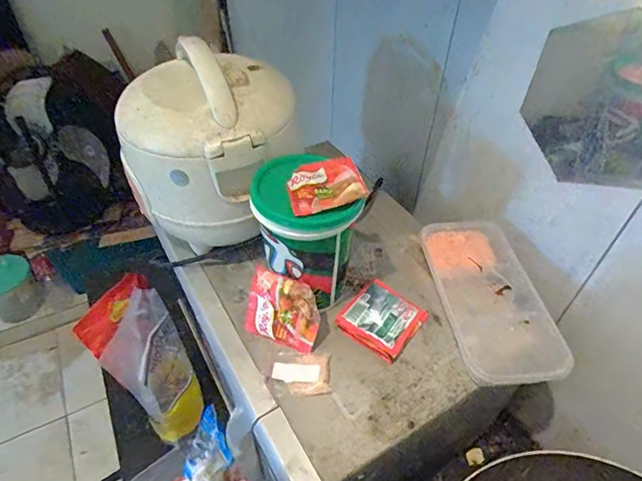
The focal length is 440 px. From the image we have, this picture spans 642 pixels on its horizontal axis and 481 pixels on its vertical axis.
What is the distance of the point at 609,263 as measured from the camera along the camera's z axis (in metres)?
0.47

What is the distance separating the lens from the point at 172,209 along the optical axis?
18.71 inches

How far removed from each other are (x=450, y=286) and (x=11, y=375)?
1707 mm

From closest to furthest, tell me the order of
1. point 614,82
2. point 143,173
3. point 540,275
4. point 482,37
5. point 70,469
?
point 614,82, point 143,173, point 482,37, point 540,275, point 70,469

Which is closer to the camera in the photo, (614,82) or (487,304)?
(614,82)

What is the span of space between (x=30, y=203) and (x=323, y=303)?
1.42m

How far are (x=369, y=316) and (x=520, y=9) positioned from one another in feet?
1.19

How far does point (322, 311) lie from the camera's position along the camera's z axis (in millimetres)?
504

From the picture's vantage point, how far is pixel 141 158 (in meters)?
0.46

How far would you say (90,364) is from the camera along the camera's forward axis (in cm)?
157.3

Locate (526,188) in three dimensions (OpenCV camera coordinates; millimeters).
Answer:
(260, -66, 551)

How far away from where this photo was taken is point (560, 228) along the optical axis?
52.4 centimetres

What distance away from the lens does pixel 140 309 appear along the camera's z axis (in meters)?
0.60

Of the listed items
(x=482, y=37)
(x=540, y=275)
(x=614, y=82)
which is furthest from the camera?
(x=540, y=275)

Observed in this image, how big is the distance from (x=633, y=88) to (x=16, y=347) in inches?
76.24

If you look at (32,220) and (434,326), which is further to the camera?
(32,220)

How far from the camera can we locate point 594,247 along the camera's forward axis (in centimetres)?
48.7

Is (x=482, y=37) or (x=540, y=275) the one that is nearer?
(x=482, y=37)

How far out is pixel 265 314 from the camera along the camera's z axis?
1.569ft

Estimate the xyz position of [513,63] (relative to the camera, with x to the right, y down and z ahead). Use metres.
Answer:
(0.220, -0.204, 0.501)

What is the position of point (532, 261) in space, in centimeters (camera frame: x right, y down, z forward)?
(28.5, 2.8, 58.9)

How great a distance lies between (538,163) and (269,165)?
12.72 inches

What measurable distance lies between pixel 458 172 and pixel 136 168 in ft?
1.48
